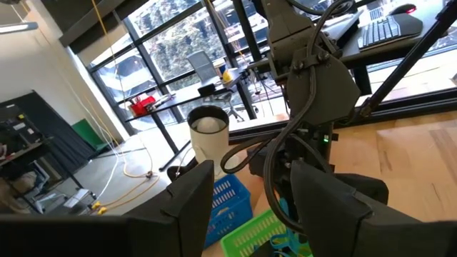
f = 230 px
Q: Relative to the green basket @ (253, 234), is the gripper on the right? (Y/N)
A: N.
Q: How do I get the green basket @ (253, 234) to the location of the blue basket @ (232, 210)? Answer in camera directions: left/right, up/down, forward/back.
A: Left: 3.4 cm, up: 1.9 cm, forward: 6.2 cm.
